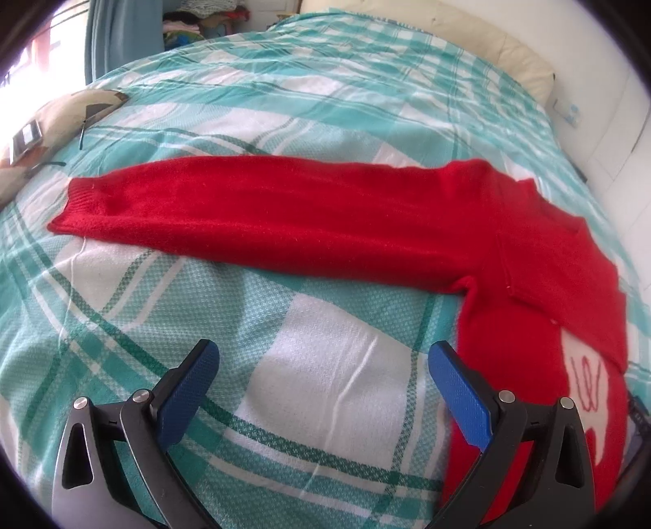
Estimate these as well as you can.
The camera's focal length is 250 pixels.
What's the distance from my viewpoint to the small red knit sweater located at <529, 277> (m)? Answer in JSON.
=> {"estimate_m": 0.159}
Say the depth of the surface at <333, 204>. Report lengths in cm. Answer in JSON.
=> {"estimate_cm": 16.6}
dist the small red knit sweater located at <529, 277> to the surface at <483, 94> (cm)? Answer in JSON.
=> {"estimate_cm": 106.1}
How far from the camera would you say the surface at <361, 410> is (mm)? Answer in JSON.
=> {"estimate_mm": 100}
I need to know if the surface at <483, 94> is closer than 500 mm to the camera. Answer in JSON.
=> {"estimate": false}
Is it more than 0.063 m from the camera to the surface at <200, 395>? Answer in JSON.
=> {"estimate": true}
